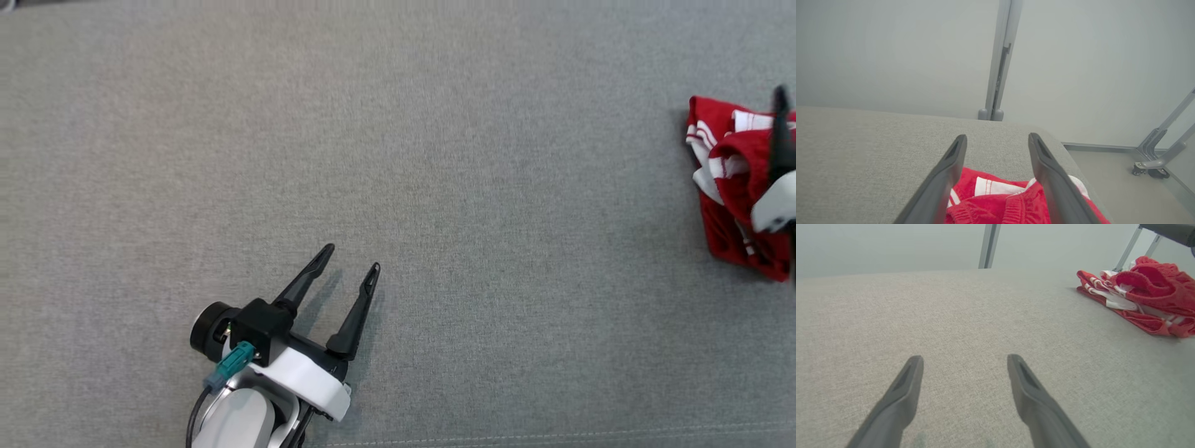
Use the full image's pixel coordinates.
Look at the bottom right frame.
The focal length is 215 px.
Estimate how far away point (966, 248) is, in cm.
73.8
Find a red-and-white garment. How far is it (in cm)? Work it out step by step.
Location: (1158, 289)
Edge pixels: (1133, 324), (1169, 263)
Size in pixels = sqrt((1169 - 1133)**2 + (324 - 263)**2) = 71 px
Real size ~ 10.8 cm
Distance from the camera = focal length * real size / size in pixels = 215 * 10.8 / 71 = 32.7 cm
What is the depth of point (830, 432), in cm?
13.2
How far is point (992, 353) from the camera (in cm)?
21.3
